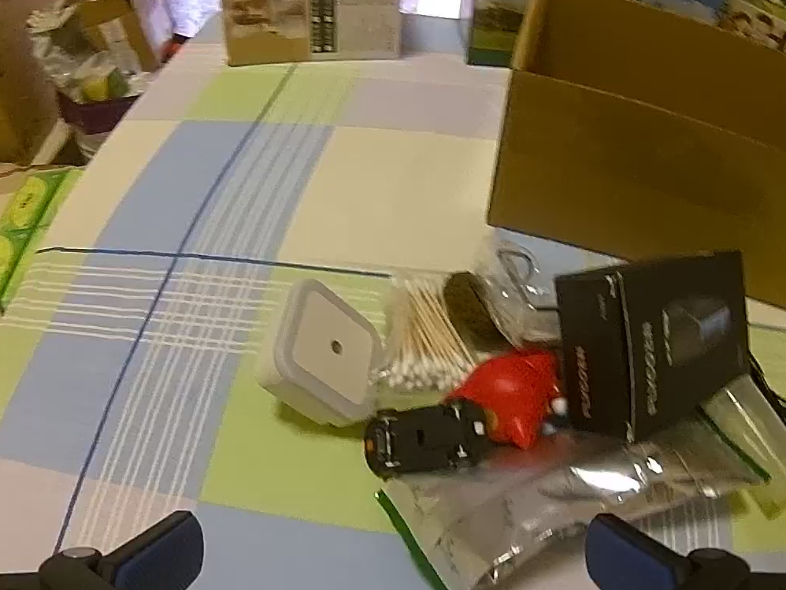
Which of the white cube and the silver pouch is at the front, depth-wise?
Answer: the silver pouch
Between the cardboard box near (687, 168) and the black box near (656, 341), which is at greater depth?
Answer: the cardboard box
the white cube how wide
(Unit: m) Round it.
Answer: 0.07 m
